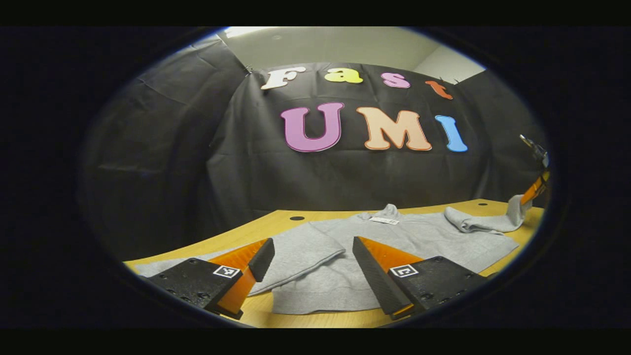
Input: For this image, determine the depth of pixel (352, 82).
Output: Approx. 29.3 inches
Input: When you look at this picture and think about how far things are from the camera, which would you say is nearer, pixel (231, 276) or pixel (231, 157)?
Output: Pixel (231, 276)
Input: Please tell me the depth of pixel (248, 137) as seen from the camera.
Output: Approx. 30.3 inches
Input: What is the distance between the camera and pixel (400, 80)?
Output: Approx. 27.5 inches
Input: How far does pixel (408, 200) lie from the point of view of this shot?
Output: Approx. 25.7 inches
